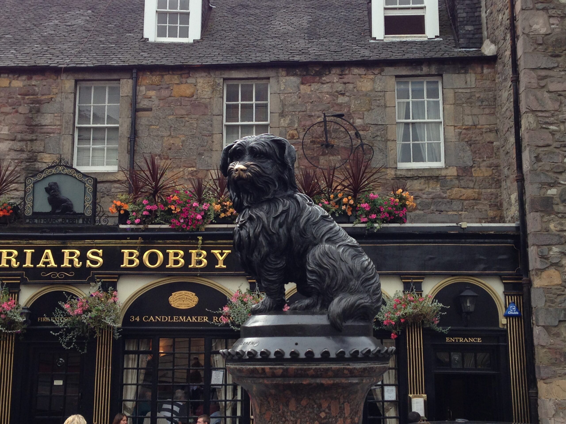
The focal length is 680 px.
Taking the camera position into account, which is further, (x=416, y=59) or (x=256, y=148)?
(x=416, y=59)

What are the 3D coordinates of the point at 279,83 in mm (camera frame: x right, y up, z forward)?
(-74, 2456, 13016)

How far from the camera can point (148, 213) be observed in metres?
11.6

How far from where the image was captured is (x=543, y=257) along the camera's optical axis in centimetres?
1058

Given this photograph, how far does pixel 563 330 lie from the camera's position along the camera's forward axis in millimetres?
10328

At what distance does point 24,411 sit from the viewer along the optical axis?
37.7 ft

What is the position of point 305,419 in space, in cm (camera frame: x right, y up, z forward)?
(12, -113, 371)

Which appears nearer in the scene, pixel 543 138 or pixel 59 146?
pixel 543 138

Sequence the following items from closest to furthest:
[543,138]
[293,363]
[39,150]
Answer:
[293,363]
[543,138]
[39,150]

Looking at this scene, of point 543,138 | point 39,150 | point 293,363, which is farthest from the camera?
point 39,150

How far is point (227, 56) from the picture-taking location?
1323cm

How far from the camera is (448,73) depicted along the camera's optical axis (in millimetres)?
12859

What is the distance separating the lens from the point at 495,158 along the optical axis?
41.1 feet

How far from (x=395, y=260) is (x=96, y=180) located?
5.46m

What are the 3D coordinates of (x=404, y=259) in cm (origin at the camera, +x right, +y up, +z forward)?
(205, -79, 1145)

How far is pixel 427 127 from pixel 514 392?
198 inches

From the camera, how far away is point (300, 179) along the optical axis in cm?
1178

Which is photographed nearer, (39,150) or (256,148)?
(256,148)

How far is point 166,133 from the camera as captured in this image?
1299cm

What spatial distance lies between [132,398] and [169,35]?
732cm

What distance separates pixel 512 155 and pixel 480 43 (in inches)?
109

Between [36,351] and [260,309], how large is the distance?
8.80 m

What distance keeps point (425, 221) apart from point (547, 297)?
269cm
